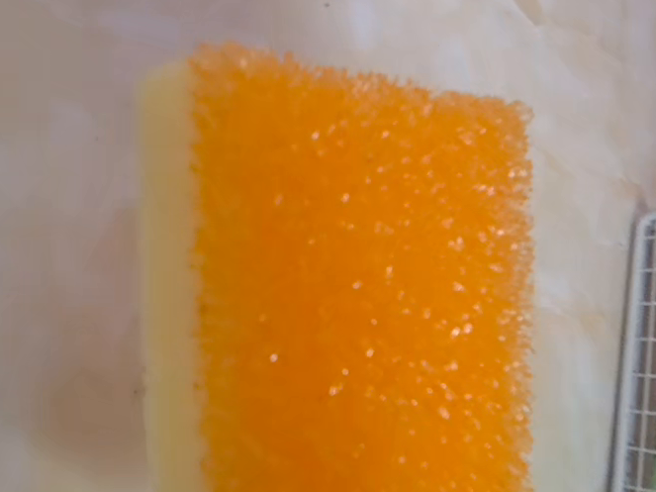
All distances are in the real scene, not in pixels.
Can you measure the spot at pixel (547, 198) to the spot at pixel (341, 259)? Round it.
Straight-line distance, the spot at pixel (547, 198) to the spot at pixel (341, 259): 7 inches.
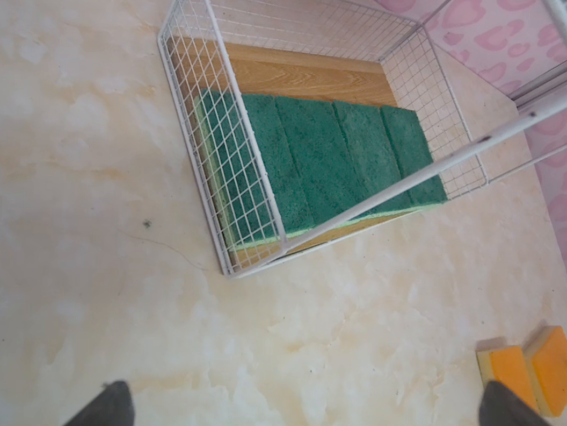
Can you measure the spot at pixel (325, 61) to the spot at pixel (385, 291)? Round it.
Straight-line distance, the spot at pixel (325, 61) to the spot at pixel (385, 291): 10 inches.
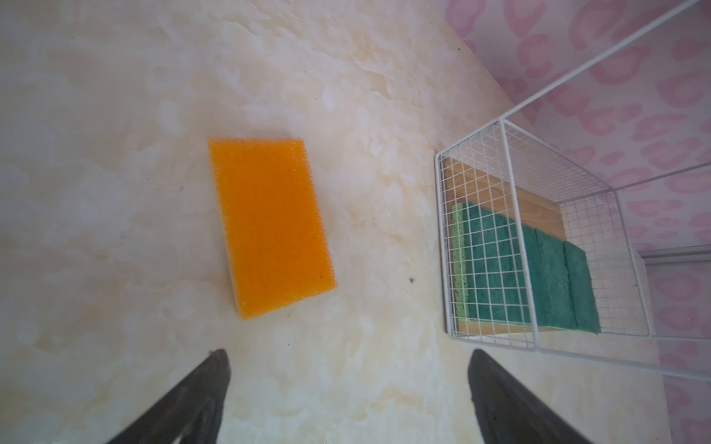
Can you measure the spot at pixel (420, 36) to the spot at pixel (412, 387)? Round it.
Straight-line distance, the spot at pixel (420, 36) to the spot at pixel (412, 387): 16 inches.
